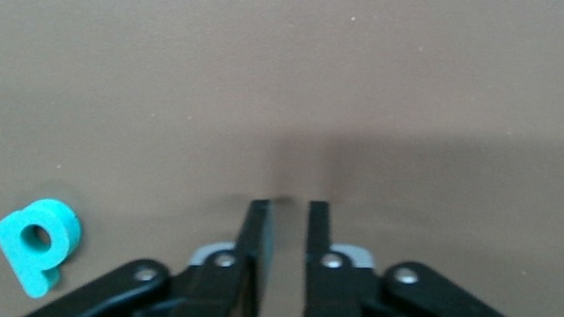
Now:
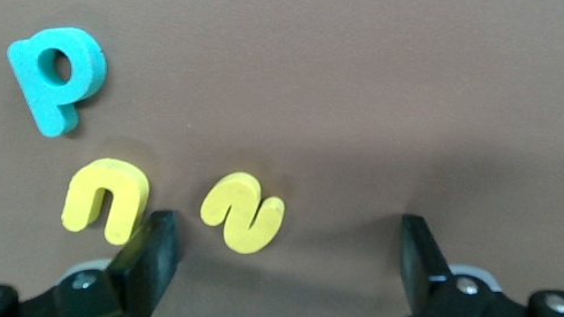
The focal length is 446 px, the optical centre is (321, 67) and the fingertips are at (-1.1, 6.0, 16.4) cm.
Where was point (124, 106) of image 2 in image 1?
[99, 258]
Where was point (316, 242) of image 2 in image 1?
out of view
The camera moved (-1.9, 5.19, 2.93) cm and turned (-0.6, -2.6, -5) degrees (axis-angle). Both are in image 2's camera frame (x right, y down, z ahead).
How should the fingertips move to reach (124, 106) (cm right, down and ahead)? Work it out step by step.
Same point in image 1: (99, 258)
Lens distortion: small
With the camera's turn undone = (99, 258) rotated by (0.6, 2.6, 5) degrees = (110, 230)
Shift in y = 230 - 106 = 124 px
Pixels from centre = 230 - 67 = 163 px
Depth = (focal length × move down - pixels from centre × move ahead) / shift = (446 × 5.19 - 163 × 2.93) / 124 = (2314.74 - 477.59) / 124 = 1837.15 / 124 = 14.8 cm
Right of the camera = (x - centre x) × depth / focal length = (124 - 321) × 14.8 / 446 = -6.5 cm
Down from the camera = (y - centre y) × depth / focal length = (106 - 67) × 14.8 / 446 = 1.3 cm
Offset = (right, down, depth) - fingertips = (-6.5, 1.3, 14.8) - (-1.1, 6.0, 16.4) = (-5.4, -4.7, -1.6) cm
Between the fingers? no
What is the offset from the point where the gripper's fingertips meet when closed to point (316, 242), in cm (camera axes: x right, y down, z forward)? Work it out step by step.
Same point in image 1: out of view, so can't triangulate
Estimated depth ≈ 14.7 cm
Right of the camera = (x - centre x) × depth / focal length = (316 - 321) × 14.7 / 446 = -0.2 cm
Down from the camera = (y - centre y) × depth / focal length = (242 - 67) × 14.7 / 446 = 5.8 cm
Offset = (right, down, depth) - fingertips = (-0.2, 5.8, 14.7) - (-1.1, 6.0, 16.4) = (0.9, -0.2, -1.7) cm
Between the fingers? yes
